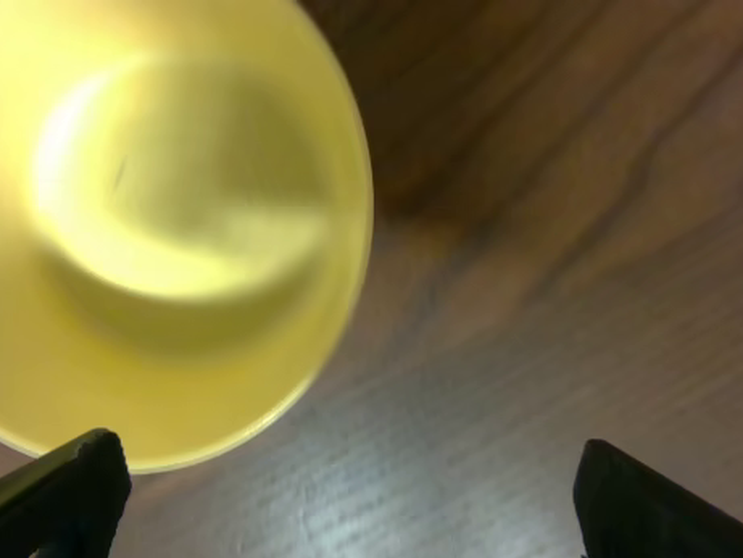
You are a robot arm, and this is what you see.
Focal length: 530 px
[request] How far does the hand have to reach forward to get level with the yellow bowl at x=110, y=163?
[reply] Approximately 8.6 cm
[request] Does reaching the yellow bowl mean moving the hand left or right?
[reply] Left
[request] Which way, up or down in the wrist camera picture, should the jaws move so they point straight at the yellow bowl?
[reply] Up
